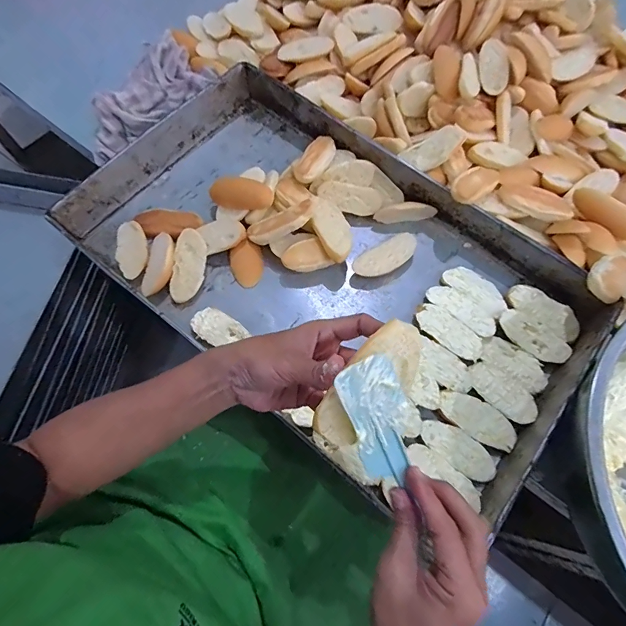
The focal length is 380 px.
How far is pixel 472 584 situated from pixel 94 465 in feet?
0.96

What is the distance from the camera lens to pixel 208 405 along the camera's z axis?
31.5 cm

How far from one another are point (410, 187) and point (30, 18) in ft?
3.34

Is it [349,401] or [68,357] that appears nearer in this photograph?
[349,401]

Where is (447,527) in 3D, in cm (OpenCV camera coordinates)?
(8.8, 14.0, 24.6)

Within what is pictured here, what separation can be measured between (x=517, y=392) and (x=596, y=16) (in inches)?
24.58

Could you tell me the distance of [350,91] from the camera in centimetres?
61.7

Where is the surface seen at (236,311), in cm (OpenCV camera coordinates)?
(-10.2, -0.2, 51.2)

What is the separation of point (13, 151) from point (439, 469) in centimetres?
148.7

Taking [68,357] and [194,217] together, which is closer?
[194,217]

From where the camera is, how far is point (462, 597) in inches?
9.01

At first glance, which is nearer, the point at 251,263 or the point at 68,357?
the point at 251,263

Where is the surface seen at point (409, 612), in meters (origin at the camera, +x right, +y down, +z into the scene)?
(0.060, 0.185, 0.233)

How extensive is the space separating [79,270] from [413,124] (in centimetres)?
63.5

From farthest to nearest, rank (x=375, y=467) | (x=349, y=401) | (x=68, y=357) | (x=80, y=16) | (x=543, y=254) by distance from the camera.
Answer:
(x=80, y=16) > (x=68, y=357) > (x=543, y=254) > (x=375, y=467) > (x=349, y=401)

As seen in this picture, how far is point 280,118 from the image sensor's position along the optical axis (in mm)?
619

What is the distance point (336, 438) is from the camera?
0.25 m

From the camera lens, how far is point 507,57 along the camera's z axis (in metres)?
0.57

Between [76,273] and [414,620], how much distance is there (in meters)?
0.73

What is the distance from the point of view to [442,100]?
56.3 centimetres

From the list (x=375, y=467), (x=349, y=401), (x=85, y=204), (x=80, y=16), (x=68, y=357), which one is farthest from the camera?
(x=80, y=16)

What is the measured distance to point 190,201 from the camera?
22.56 inches

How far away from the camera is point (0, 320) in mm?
836
